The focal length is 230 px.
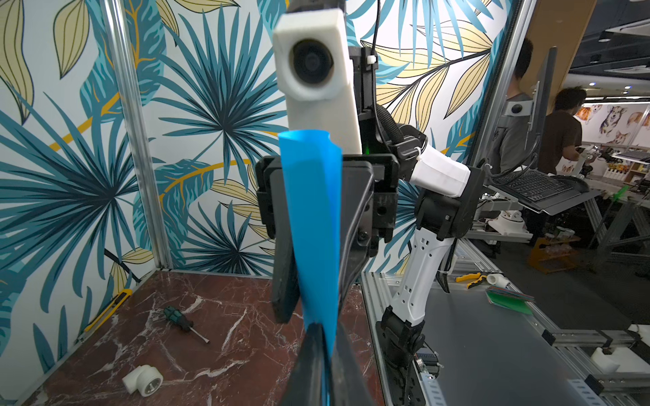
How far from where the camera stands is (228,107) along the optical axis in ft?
2.186

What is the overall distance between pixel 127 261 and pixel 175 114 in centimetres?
44.8

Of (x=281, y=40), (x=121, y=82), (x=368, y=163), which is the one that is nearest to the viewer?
(x=281, y=40)

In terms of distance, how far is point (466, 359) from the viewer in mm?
593

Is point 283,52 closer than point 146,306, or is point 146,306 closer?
point 283,52

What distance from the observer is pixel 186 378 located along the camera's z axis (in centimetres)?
49.6

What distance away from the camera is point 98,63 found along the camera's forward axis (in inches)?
22.24

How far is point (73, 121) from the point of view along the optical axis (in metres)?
0.524

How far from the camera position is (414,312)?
0.484 meters

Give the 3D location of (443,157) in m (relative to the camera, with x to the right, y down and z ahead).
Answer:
(0.196, -0.069, 0.372)

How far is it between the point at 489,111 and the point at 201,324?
3.236 ft

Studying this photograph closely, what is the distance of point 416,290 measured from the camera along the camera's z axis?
47.7 centimetres

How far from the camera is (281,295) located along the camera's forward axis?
0.324 ft

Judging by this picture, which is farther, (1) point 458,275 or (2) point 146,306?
(1) point 458,275

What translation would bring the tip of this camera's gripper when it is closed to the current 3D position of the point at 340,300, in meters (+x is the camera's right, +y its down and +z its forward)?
(0.007, -0.010, 0.004)

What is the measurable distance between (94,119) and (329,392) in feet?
2.646

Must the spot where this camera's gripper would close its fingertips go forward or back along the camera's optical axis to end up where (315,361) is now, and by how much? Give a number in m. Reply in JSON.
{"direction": "back", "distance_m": 0.025}

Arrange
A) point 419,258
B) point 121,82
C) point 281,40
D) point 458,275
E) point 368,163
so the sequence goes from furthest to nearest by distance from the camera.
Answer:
point 458,275
point 121,82
point 419,258
point 368,163
point 281,40

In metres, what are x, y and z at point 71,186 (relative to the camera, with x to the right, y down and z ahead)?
(-0.593, -0.034, 0.532)

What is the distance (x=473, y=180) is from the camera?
41.6cm

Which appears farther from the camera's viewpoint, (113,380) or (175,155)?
(175,155)

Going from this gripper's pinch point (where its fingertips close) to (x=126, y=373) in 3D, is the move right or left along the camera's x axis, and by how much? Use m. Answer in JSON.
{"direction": "left", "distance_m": 0.430}

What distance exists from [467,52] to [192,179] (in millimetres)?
893

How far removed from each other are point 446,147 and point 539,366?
0.603 m

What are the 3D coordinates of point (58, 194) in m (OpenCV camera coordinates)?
(-0.596, -0.015, 0.508)

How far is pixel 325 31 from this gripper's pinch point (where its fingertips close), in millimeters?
119

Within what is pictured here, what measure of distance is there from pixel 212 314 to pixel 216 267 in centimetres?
24.7
